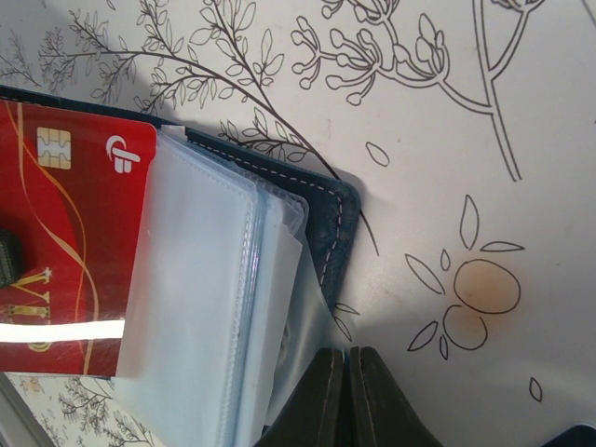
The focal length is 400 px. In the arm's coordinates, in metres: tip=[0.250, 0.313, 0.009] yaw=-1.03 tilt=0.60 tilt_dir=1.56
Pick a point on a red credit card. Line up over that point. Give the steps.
Red credit card: pixel (47, 165)
Going straight down, the gripper lands at: (358, 364)
Offset right in the picture ≈ -0.082 m
Offset up in the picture ≈ 0.049 m
Picture right, in the arm's axes = (cos(yaw), sin(yaw)) = (cos(-1.03), sin(-1.03)) = (0.515, -0.857)
Picture up, in the arm's axes = (-sin(yaw), cos(yaw)) = (0.857, 0.515)
Move = offset right * picture right + offset up * picture up = -0.082 * (0.515, -0.857) + 0.049 * (0.857, 0.515) = (0.000, 0.096) m
New position = tip + move = (0.250, 0.313) + (0.000, 0.096) = (0.250, 0.409) m
Length of the move = sqrt(0.000^2 + 0.096^2) = 0.096 m
Lined up before moving (within 0.02 m)? 0.096 >= 0.02, so no
